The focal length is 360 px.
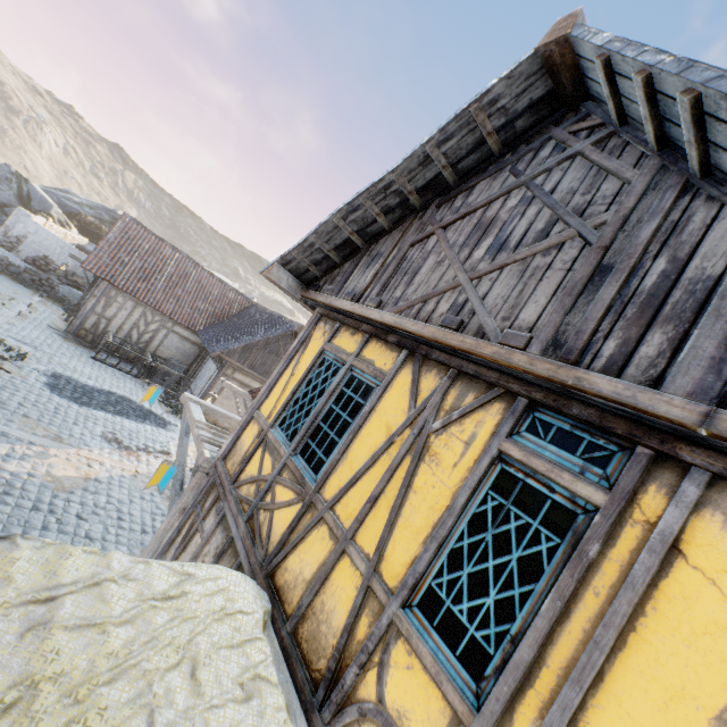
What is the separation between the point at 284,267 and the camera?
571 cm

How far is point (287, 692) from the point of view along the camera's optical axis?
2652 mm

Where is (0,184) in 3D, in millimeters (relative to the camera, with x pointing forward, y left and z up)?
(25328, 25289, 12466)

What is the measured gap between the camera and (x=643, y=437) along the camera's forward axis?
2.09m

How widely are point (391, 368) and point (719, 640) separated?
9.59 ft

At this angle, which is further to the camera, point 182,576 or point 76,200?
point 76,200

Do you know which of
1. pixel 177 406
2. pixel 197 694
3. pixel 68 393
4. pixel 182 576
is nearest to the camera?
pixel 197 694

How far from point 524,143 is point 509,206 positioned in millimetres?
939

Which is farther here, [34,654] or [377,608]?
[377,608]

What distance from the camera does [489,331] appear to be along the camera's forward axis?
2.93m

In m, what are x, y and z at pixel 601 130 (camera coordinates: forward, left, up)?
(3.24, -2.12, 2.08)

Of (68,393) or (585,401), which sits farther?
(68,393)

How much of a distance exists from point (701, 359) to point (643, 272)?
74 centimetres

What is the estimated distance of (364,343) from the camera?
4.50 metres

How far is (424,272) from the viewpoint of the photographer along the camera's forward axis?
399cm

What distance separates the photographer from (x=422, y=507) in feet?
9.46

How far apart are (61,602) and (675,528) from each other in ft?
11.3

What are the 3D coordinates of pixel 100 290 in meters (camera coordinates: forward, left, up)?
(16.25, 11.76, 3.28)

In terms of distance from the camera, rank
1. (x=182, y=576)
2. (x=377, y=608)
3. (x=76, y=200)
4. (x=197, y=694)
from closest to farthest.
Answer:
(x=197, y=694) → (x=377, y=608) → (x=182, y=576) → (x=76, y=200)

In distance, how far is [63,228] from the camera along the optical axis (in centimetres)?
2641

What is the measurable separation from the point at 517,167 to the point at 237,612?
193 inches

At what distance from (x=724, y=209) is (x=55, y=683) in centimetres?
452

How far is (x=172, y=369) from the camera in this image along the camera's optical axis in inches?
666
